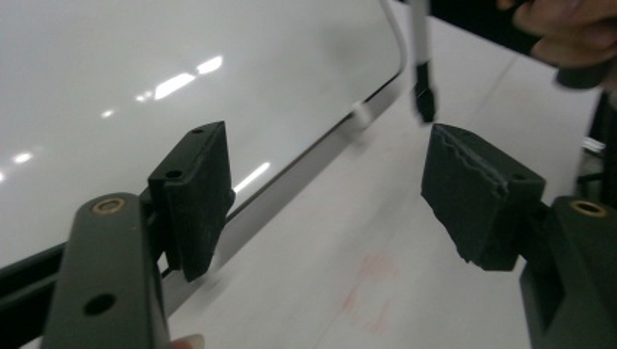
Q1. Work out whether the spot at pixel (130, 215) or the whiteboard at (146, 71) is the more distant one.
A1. whiteboard at (146, 71)

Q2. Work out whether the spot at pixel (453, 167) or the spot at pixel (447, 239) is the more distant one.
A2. spot at pixel (447, 239)

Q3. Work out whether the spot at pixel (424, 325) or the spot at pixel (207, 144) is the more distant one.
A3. spot at pixel (424, 325)

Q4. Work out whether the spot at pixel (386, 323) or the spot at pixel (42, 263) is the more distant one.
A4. spot at pixel (386, 323)

